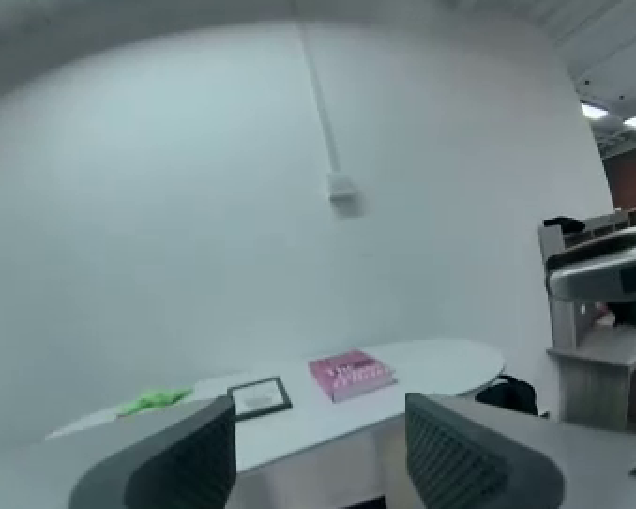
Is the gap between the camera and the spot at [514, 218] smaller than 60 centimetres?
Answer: No.
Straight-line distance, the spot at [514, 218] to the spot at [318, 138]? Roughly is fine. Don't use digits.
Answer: One hundred three centimetres.
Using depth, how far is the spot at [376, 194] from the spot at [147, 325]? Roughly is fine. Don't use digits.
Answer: One hundred centimetres.
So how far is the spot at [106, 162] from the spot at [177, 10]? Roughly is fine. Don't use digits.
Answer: Eighty-two centimetres.
